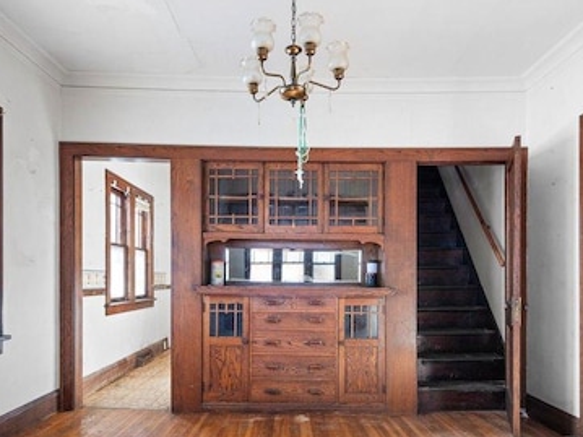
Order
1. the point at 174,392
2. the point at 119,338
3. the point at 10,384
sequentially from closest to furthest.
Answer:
the point at 10,384 → the point at 174,392 → the point at 119,338

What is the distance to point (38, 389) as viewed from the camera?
12.9 feet

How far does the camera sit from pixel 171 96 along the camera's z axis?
459 centimetres

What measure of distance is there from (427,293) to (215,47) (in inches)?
123

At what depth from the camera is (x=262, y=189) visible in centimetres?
456

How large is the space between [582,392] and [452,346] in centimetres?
142

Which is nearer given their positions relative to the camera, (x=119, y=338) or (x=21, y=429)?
(x=21, y=429)

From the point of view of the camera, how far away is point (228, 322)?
4410mm

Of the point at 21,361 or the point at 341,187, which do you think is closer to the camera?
the point at 21,361

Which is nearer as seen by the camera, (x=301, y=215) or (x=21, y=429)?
(x=21, y=429)

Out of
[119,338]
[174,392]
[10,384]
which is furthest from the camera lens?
[119,338]

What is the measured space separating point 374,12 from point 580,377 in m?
2.86

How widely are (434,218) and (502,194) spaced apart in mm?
1064

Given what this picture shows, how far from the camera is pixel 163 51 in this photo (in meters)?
4.03

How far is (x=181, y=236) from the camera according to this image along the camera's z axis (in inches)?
176

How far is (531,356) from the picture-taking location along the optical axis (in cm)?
428

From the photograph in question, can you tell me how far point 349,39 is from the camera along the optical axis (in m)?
3.86

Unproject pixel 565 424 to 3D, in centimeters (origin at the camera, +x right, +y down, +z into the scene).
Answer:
(201, 152, 370)

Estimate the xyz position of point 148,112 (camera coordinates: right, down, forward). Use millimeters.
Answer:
(-1243, -902, 4583)

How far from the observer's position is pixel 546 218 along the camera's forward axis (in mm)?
4161

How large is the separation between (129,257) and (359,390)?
3.48 meters

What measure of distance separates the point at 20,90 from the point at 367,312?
324 cm

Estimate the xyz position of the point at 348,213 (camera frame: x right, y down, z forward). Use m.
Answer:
(0.50, -0.03, 4.61)
